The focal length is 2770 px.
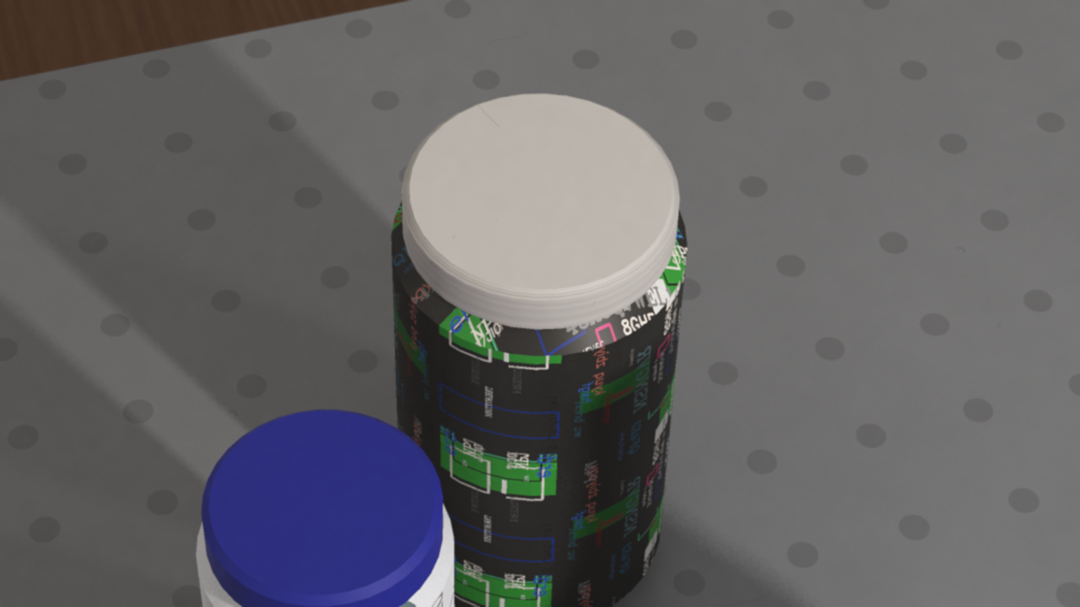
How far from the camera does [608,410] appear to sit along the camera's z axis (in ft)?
2.358

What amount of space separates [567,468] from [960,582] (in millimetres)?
145

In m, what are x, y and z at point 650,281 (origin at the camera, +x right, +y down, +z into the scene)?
(0.028, -0.006, 0.697)

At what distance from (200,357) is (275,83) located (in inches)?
4.68

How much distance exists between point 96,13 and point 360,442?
3.959 feet

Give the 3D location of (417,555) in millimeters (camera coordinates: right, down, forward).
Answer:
(-30, 61, 670)

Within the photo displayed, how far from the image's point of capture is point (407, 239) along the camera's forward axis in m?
0.700

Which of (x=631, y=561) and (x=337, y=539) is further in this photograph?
(x=631, y=561)

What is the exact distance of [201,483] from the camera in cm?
82.8

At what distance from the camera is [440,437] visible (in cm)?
73.5

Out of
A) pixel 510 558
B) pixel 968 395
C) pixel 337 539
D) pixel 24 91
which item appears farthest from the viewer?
pixel 24 91

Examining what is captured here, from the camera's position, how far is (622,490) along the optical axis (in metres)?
0.752

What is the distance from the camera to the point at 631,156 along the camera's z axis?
0.710 metres

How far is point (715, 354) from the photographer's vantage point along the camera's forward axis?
863mm

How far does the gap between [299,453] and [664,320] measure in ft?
0.328

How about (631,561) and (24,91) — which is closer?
(631,561)

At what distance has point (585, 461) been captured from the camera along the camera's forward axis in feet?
2.401

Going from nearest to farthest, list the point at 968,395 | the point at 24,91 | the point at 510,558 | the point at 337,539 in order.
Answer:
the point at 337,539 < the point at 510,558 < the point at 968,395 < the point at 24,91

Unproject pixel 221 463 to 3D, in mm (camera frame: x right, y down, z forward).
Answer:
(-79, 40, 686)

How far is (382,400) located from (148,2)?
105.5 centimetres

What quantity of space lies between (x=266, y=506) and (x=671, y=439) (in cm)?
19.6

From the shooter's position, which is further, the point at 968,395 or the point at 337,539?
the point at 968,395

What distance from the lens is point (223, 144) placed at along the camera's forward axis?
0.915 m
